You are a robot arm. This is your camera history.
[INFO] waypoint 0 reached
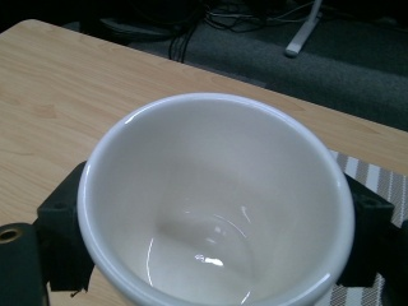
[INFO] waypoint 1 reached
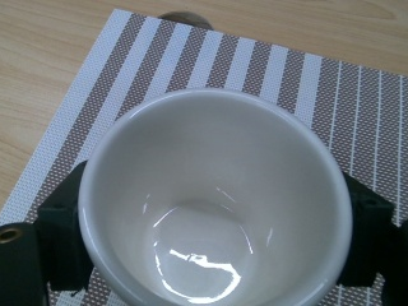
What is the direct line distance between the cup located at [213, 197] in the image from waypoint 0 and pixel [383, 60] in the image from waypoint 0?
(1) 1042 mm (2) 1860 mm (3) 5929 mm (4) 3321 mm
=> 2
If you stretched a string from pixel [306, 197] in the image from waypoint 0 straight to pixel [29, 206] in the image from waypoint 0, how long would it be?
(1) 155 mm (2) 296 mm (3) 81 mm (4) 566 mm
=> 2
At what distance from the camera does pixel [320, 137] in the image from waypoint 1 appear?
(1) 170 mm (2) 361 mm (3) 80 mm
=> 1
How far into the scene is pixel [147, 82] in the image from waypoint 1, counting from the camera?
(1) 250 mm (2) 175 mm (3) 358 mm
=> 2
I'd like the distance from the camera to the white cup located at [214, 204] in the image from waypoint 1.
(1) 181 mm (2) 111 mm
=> 2
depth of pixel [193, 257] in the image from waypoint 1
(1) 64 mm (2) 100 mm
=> 2
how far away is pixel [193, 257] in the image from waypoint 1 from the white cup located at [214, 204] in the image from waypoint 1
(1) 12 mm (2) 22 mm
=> 2
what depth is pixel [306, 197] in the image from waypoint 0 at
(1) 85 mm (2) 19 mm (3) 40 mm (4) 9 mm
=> 1
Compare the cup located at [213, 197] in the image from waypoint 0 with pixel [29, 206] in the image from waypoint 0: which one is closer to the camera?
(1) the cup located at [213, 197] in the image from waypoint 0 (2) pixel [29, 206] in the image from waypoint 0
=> 1
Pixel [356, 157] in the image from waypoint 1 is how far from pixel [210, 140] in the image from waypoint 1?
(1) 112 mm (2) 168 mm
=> 1
